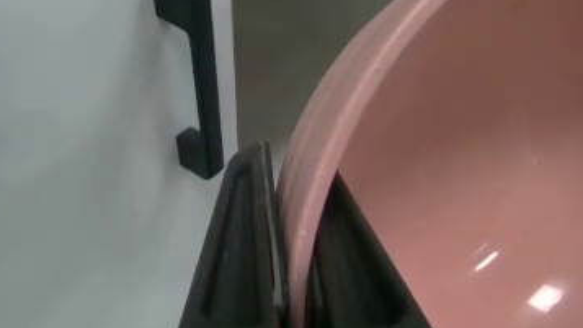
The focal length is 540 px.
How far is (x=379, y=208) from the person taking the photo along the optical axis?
0.481 feet

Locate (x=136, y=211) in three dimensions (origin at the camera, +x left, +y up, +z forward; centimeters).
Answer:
(8.0, -2.4, 26.7)

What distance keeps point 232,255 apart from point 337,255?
1.7 cm

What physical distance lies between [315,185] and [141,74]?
0.540ft

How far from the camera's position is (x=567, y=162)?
0.164 m

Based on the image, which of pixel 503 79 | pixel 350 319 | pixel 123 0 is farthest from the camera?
pixel 123 0

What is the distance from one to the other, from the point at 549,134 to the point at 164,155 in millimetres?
173

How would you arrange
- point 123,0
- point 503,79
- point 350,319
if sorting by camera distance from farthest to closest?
point 123,0 > point 503,79 > point 350,319

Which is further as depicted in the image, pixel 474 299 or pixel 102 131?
pixel 102 131

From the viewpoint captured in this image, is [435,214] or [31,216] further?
[31,216]

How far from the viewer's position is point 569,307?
0.162 m

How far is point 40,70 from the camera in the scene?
0.189 metres

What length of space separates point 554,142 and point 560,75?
0.068ft

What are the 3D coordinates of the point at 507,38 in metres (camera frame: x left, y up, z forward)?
(-0.053, 0.031, 0.140)

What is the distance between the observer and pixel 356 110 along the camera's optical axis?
0.088 metres

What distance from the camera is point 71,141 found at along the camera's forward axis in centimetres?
21.4

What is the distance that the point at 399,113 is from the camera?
0.139 m

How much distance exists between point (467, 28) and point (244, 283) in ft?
0.291

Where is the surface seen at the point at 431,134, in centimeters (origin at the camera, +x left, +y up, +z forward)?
(-3.7, 0.8, 14.8)

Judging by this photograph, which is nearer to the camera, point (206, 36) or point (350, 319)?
point (350, 319)

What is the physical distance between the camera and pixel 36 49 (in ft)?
0.604

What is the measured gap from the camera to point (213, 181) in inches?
12.39
